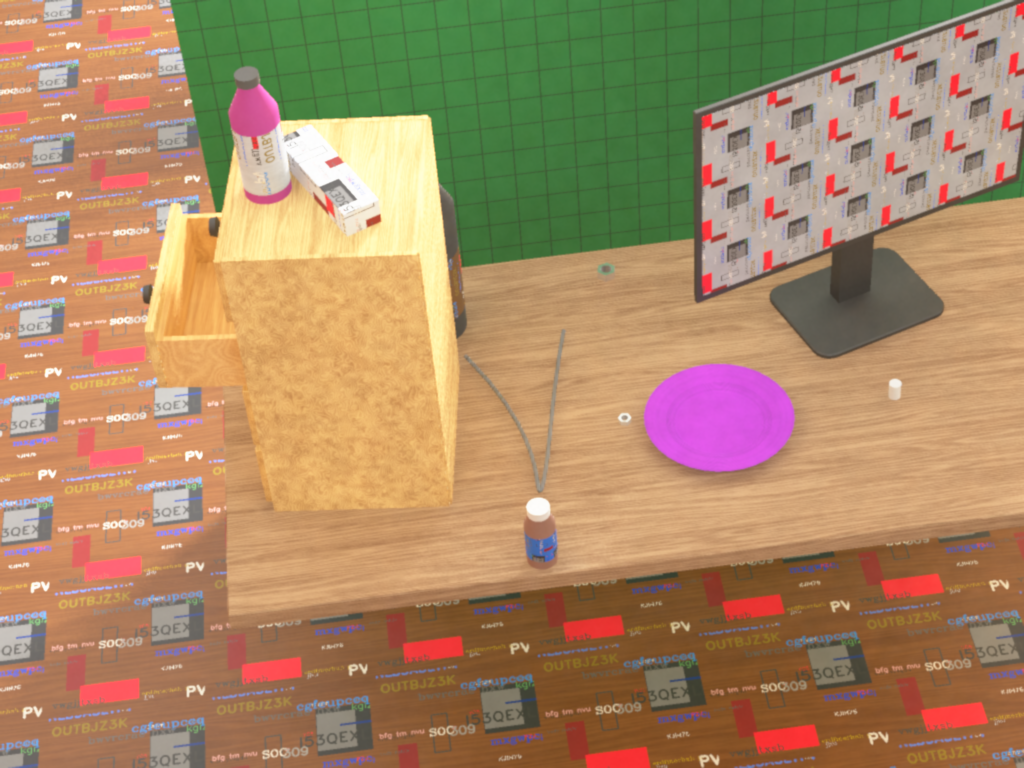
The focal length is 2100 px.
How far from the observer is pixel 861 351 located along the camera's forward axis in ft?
10.048

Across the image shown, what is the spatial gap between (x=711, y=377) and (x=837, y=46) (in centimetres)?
65.3

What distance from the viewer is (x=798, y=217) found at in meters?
2.948

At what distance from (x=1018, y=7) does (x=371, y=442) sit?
1.064 meters

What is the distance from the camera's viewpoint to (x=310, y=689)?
3.556 metres

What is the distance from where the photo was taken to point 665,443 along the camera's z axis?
2.940 meters

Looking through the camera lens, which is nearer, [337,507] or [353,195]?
[353,195]

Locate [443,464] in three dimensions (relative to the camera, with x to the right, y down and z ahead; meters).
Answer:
(-0.093, 0.109, 2.841)

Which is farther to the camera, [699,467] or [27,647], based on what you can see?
[27,647]

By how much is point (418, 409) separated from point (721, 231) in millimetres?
496

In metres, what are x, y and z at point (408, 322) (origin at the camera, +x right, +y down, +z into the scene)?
(-0.131, -0.078, 2.656)

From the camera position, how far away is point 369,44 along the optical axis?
323.4 centimetres

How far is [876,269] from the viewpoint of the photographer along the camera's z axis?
3171 mm

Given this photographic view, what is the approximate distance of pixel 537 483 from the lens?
9.555 ft

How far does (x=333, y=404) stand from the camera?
9.067 ft

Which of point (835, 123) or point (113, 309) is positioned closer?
point (835, 123)

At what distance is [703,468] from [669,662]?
73.9cm
